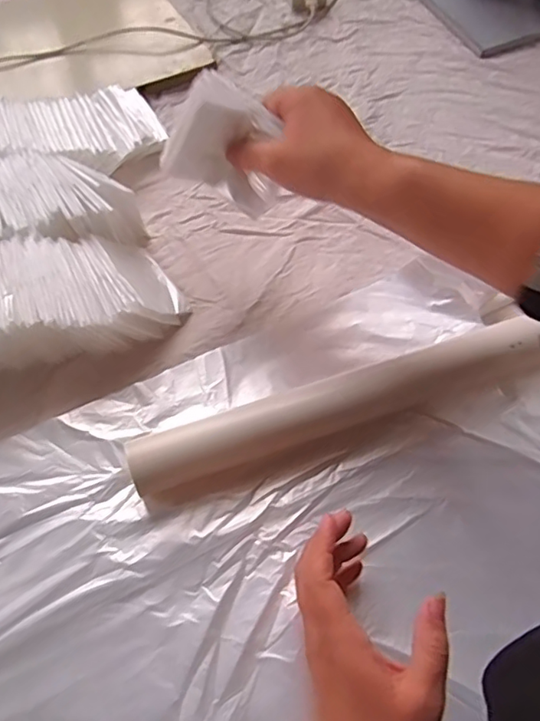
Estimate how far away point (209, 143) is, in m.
0.393
